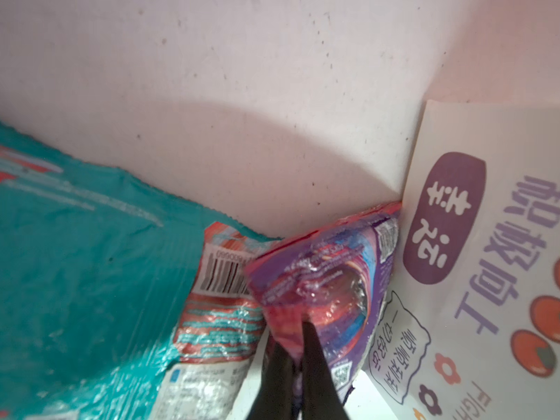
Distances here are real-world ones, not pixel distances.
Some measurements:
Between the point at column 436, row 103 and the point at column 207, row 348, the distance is 0.162 m.
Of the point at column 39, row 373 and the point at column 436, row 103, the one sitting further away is the point at column 436, row 103.
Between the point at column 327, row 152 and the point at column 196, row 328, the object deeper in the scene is the point at column 327, row 152.
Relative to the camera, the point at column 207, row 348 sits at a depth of 0.097 m.
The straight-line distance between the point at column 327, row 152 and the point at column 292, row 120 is 0.025 m.
